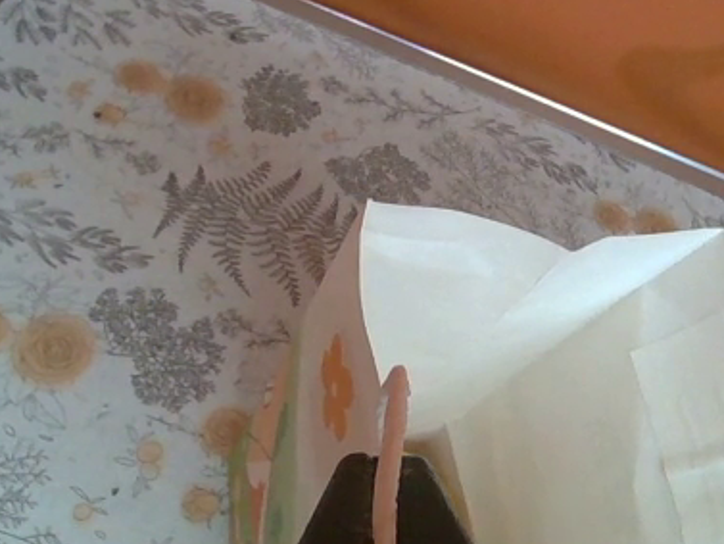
Where in the image can you see the bag? If something is missing from the image, reply "absent". -> (598,427)
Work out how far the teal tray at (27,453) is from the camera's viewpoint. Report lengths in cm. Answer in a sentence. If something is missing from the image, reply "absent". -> absent
I need to know if the spot at pixel (388,97) is closer than 30 cm to the camera. True or false? -> False
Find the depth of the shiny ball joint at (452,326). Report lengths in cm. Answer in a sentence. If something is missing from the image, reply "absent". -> absent
